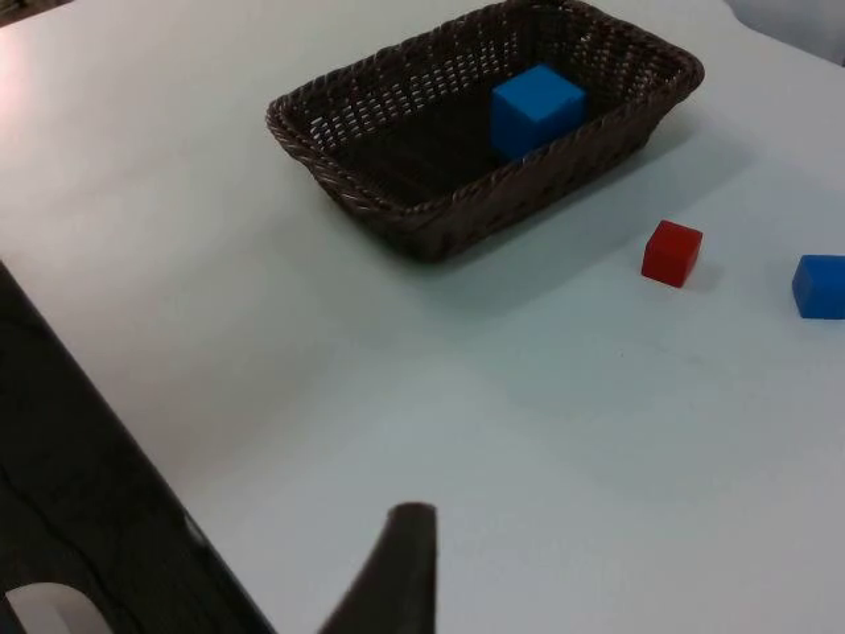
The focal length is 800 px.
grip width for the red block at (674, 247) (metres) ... 0.03
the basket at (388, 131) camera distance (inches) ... 26
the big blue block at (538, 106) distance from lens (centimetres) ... 58
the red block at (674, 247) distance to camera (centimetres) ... 53
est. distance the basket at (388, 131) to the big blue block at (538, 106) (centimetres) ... 13
